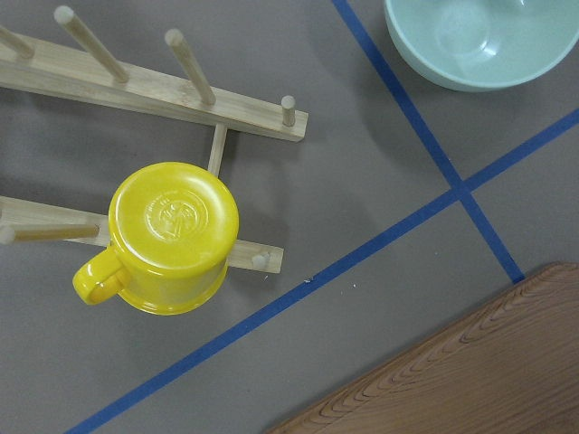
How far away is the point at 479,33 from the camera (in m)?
0.316

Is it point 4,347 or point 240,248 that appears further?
point 4,347

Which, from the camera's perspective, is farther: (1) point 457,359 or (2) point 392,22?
(1) point 457,359

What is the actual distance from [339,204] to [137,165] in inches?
6.26

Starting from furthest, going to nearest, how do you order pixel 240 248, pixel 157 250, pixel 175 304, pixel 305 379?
1. pixel 305 379
2. pixel 240 248
3. pixel 175 304
4. pixel 157 250

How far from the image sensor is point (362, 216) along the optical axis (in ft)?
1.058

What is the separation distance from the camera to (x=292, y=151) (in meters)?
0.324

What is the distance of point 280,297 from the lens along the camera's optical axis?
32.0 centimetres

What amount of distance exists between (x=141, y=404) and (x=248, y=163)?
0.658ft

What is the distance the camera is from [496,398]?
0.303m

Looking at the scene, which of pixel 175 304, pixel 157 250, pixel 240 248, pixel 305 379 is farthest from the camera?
pixel 305 379

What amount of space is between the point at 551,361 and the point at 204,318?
0.843 ft

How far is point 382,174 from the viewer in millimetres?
324

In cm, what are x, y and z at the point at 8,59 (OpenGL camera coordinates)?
(-17.4, 9.9, -25.8)

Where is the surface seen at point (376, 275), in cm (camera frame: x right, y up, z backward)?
(6.7, -4.3, -32.1)

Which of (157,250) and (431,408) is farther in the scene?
(431,408)

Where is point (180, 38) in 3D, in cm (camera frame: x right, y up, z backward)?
(-5.4, 8.9, -20.7)

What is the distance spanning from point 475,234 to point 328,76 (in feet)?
0.545

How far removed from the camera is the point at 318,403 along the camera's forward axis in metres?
0.311

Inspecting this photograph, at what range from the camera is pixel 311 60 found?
1.070ft

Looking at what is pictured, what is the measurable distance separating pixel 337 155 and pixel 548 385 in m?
0.228

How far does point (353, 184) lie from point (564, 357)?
199 mm

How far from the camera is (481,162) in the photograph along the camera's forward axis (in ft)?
1.063
